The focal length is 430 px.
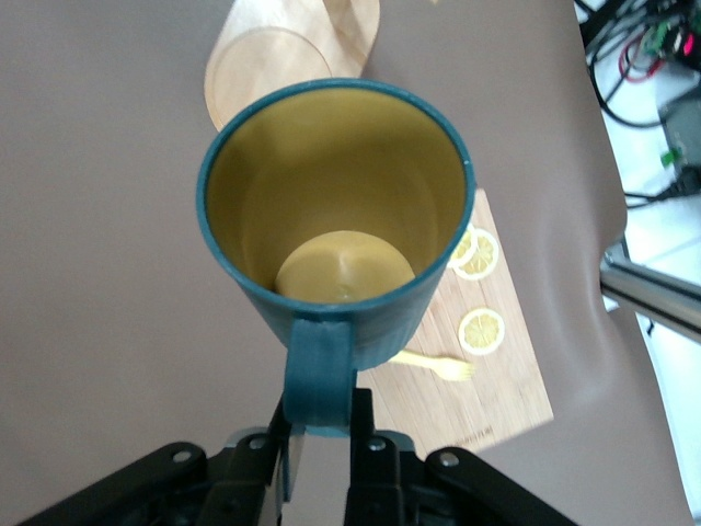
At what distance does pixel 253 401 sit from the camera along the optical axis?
1.707ft

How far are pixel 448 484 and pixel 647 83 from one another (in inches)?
22.04

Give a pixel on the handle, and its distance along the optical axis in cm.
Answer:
[320, 375], 10.7 cm

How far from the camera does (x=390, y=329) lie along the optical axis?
129mm

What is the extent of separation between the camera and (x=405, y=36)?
431 millimetres

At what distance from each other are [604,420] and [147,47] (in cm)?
72.1

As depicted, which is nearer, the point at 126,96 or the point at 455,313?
the point at 126,96

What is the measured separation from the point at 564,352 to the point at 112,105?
59.6 cm

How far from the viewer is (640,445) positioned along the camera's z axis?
614mm

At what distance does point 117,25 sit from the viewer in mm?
398

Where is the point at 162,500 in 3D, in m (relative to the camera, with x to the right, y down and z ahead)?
(-0.046, 0.055, 0.100)

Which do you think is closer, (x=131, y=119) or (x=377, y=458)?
(x=377, y=458)

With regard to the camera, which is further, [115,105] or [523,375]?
[523,375]

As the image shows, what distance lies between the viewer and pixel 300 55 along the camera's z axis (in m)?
0.417

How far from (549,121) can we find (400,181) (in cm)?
39.5

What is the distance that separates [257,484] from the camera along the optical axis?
0.312 ft

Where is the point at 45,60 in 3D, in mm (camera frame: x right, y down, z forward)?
(-292, -196, 398)

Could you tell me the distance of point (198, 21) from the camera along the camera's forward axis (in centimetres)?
40.5
